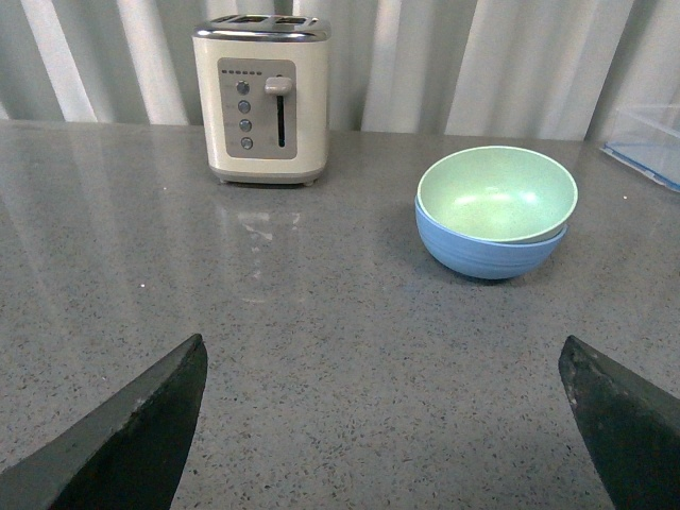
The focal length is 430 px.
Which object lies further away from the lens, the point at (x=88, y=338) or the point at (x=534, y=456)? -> the point at (x=88, y=338)
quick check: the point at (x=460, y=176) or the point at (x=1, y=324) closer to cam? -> the point at (x=1, y=324)
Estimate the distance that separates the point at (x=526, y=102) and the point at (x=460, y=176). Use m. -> approximately 0.446 metres
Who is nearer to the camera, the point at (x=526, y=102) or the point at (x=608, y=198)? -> the point at (x=608, y=198)
